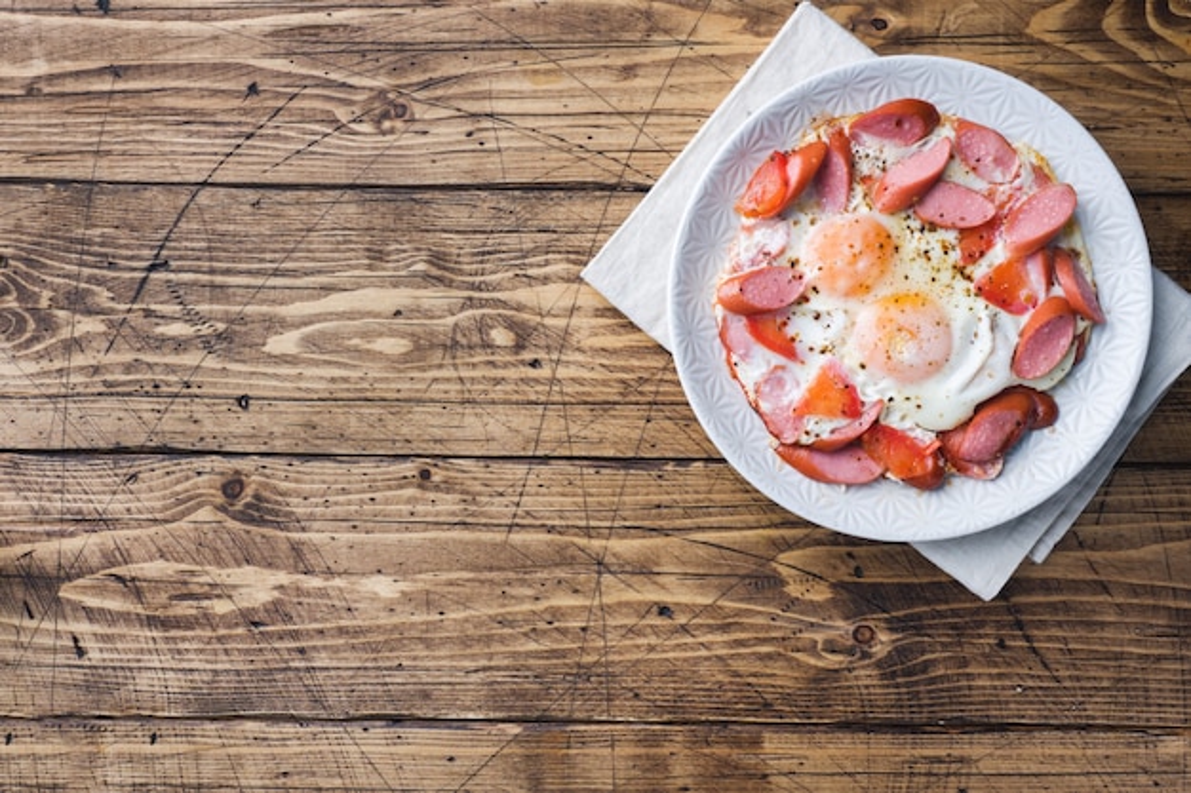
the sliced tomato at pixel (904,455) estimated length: 4.7 centimetres.
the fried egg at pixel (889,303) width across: 18.1 centimetres.
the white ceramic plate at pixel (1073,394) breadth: 25.2 centimetres.
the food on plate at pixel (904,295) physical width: 20.0 centimetres.
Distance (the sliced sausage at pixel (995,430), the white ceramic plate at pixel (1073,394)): 4.9 centimetres.
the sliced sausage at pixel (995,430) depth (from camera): 81.3 centimetres.
